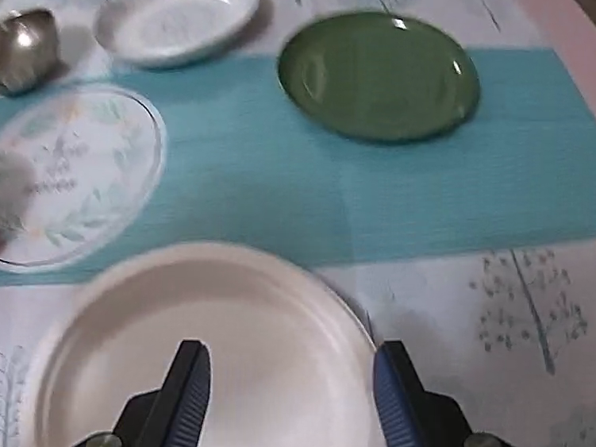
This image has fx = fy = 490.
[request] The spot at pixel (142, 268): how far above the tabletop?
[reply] 2.0 centimetres
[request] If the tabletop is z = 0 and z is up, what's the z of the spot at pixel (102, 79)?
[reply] 0.0 centimetres
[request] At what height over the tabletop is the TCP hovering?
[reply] 16.1 centimetres
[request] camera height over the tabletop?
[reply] 29.0 centimetres
